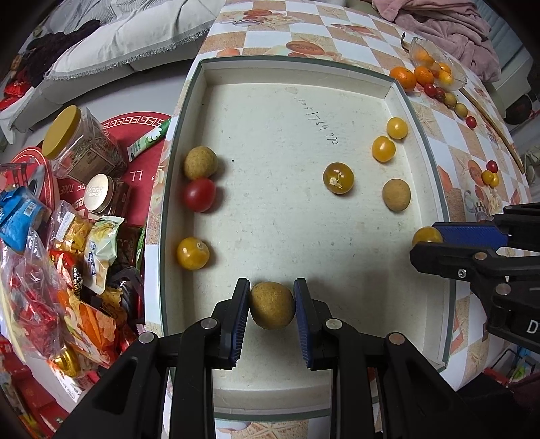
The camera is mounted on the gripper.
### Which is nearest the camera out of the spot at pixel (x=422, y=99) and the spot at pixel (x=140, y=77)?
The spot at pixel (x=422, y=99).

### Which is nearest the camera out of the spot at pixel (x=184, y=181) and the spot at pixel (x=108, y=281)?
The spot at pixel (x=184, y=181).

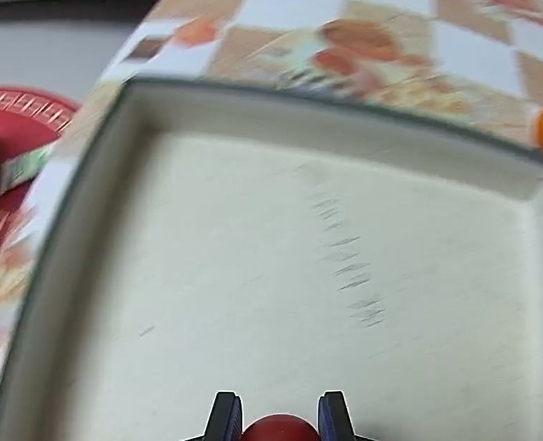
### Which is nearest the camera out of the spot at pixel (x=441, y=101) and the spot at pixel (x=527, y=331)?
The spot at pixel (x=527, y=331).

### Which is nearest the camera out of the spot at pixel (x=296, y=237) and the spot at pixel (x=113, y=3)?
The spot at pixel (x=296, y=237).

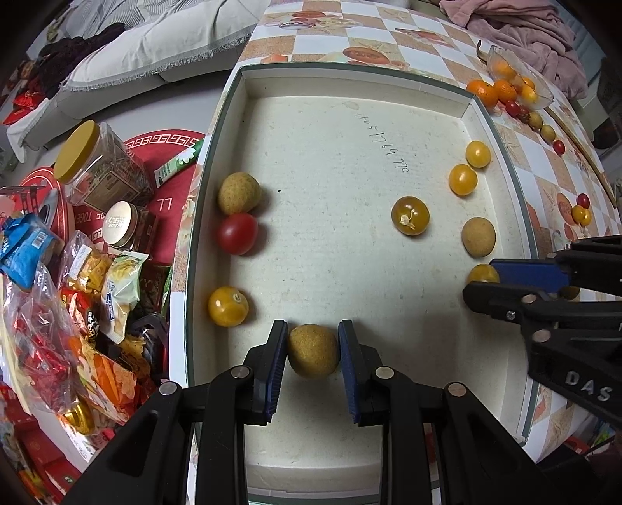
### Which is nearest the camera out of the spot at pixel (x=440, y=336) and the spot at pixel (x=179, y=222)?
The spot at pixel (x=440, y=336).

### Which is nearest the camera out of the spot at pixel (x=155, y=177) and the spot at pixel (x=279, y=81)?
The spot at pixel (x=279, y=81).

